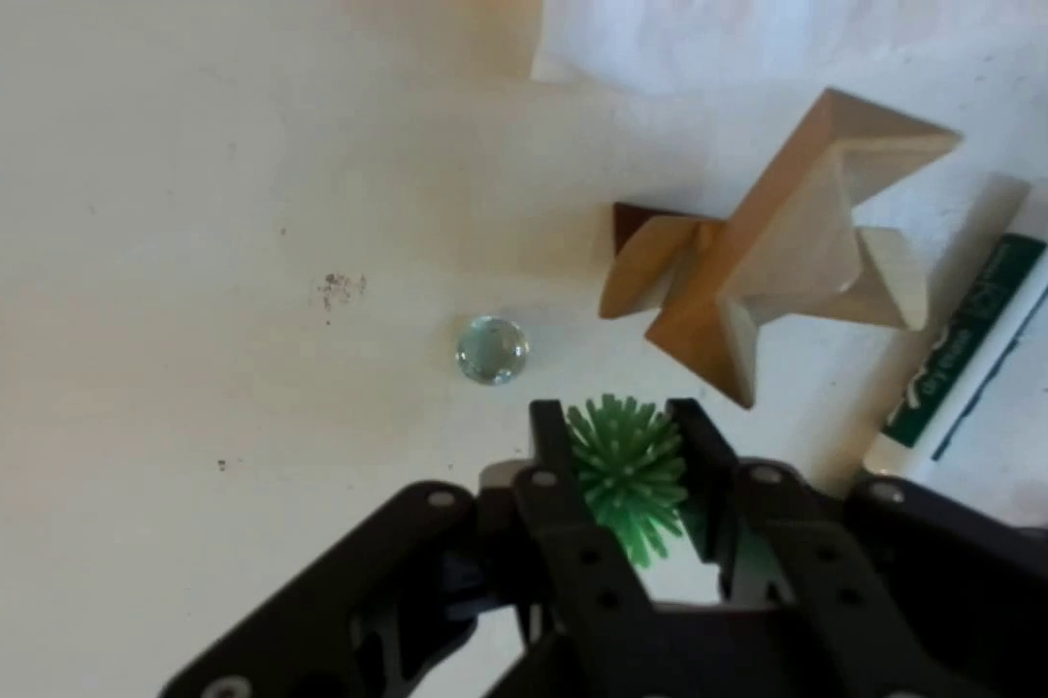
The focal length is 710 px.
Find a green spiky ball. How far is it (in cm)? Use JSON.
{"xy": [631, 475], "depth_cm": 15.4}
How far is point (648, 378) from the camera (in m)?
0.206
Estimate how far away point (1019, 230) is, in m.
0.195
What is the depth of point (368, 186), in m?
0.186
